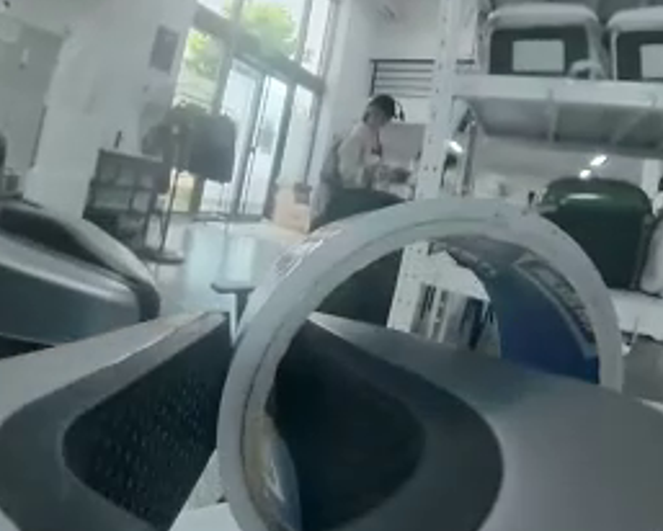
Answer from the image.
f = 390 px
more distant: the surface at (354, 83) or the surface at (202, 86) = surface at (354, 83)
measured depth of the surface at (63, 11) (m) = 2.11
nearest to cam (the surface at (488, 96)|the surface at (223, 52)) = surface at (488, 96)
the surface at (481, 81) z-depth (m) = 0.77
the surface at (45, 88) depth estimate (m) = 2.15
Euclidean the surface at (223, 52)–the surface at (45, 88) (m) = 2.34
